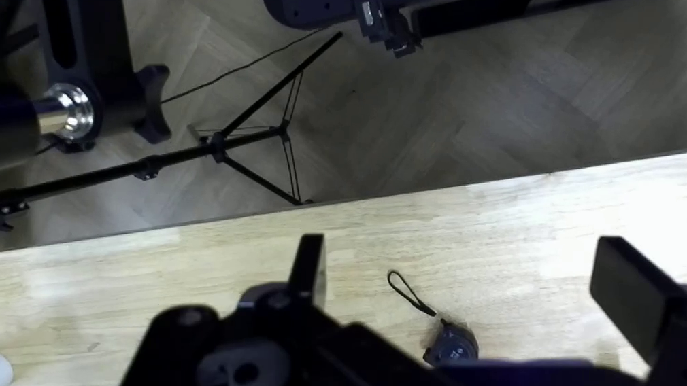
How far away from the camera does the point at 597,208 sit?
0.598 metres

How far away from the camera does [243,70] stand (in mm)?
1398

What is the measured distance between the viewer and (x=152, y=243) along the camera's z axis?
76.8cm

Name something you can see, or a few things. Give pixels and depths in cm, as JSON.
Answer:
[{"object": "tape measure", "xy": [456, 346], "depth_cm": 64.5}]

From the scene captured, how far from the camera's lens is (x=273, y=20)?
135.2cm

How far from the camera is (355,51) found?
130.8 centimetres

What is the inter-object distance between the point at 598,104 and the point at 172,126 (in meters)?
1.159

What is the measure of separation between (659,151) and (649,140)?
0.036 metres

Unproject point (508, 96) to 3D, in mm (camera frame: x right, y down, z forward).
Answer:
(415, -242, 1235)

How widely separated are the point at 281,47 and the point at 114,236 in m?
0.757

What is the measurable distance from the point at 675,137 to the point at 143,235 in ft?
3.856

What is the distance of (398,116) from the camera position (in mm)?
1310

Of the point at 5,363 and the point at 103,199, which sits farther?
the point at 103,199

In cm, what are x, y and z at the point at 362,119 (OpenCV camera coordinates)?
(5.1, -19.6, 133.6)

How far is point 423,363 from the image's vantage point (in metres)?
0.699

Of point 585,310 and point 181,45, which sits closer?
point 585,310

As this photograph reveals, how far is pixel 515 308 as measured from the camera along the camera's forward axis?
651 millimetres

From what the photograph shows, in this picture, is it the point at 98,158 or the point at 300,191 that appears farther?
the point at 98,158
